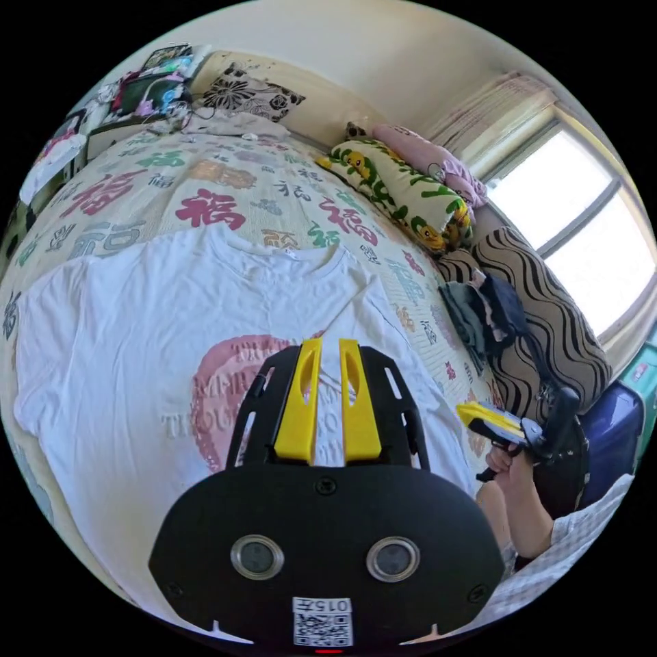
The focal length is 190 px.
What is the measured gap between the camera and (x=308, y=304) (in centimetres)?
28.8

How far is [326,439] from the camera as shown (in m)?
0.21

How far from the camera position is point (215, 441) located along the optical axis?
0.15 m

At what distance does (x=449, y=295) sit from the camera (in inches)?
27.86

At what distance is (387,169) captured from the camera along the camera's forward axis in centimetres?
77.3

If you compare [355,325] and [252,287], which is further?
[355,325]

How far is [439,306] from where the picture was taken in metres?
0.63

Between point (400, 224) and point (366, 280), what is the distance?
76.6cm

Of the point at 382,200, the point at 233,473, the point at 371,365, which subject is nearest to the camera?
the point at 233,473

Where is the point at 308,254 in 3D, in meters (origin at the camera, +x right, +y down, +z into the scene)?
(-0.041, -0.149, 0.340)

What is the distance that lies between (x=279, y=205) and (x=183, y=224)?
0.24 metres

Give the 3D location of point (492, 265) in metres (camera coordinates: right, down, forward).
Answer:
(0.869, -0.371, 0.774)

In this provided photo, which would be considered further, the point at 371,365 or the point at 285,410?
the point at 371,365

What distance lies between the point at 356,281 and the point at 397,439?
0.35 meters

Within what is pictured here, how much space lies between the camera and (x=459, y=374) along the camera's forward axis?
1.550ft

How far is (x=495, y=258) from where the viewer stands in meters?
0.76

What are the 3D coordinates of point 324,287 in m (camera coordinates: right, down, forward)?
(-0.011, -0.080, 0.321)

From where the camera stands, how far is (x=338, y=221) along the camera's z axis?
49.7 cm

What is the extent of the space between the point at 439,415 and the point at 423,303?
338 millimetres

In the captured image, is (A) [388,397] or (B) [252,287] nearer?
(A) [388,397]

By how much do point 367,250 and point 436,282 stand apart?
0.49 metres

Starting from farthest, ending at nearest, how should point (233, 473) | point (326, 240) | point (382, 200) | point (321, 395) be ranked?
point (382, 200) > point (326, 240) > point (321, 395) > point (233, 473)

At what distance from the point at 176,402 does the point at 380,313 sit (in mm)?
355
